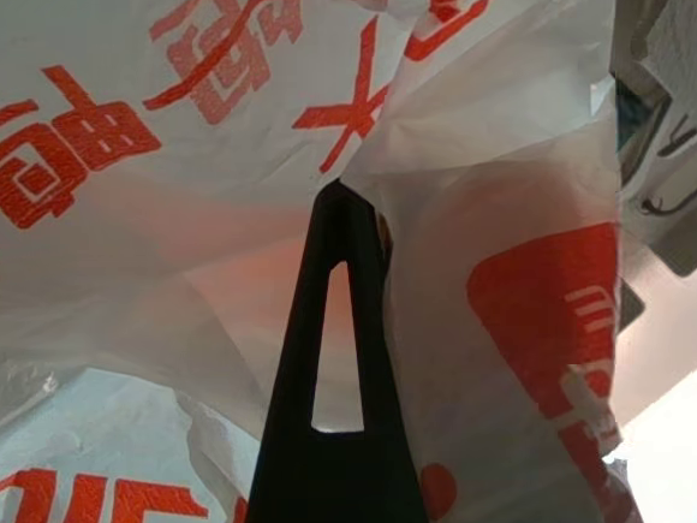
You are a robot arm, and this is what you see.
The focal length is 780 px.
Looking at this photo, is the point at (656, 196) or the point at (666, 434) farther from where the picture was taken?
Answer:
The point at (666, 434).
Looking at this photo, is the point at (675, 57) or the point at (666, 392) farther from where the picture was taken?
Answer:
The point at (666, 392).
Looking at this photo, is the point at (675, 445) or the point at (669, 36) farther from where the picture was taken?
Answer:
The point at (675, 445).
How long would a straight line from the point at (669, 36) to the point at (666, 434) be in feet?
Answer:
2.7 ft.
